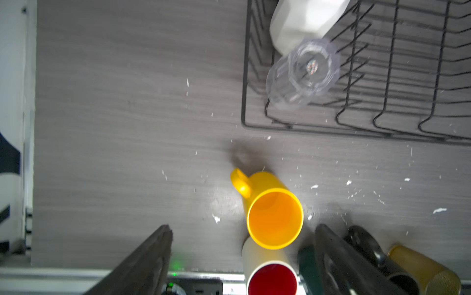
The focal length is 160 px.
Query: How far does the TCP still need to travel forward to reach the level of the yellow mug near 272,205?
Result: approximately 15.6cm
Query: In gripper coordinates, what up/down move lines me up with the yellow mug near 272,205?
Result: down by 14.3cm
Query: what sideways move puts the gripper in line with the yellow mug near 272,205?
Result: right by 5.9cm
